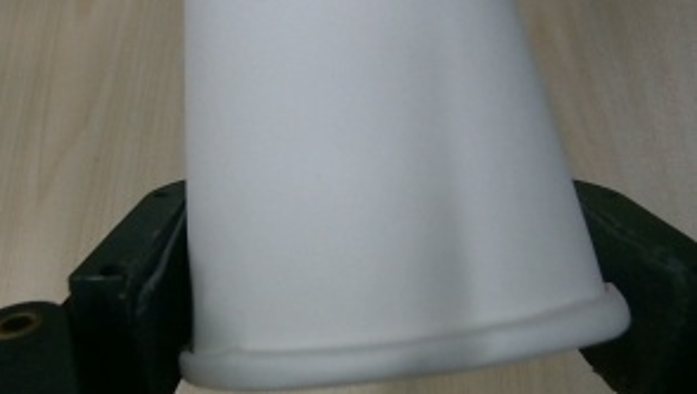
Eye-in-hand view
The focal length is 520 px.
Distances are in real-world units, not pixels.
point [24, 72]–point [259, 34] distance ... 21 centimetres.
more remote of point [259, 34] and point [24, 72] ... Point [24, 72].
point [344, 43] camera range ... 6 centimetres.
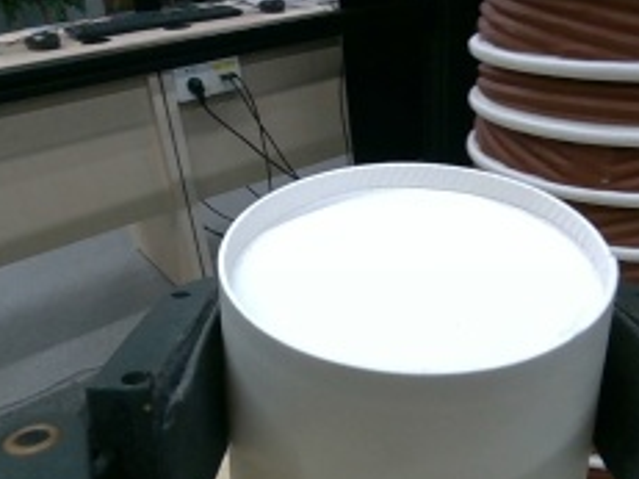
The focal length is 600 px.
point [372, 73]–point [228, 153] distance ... 50 centimetres.
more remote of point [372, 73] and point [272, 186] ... Point [272, 186].
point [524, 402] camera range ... 7 centimetres.
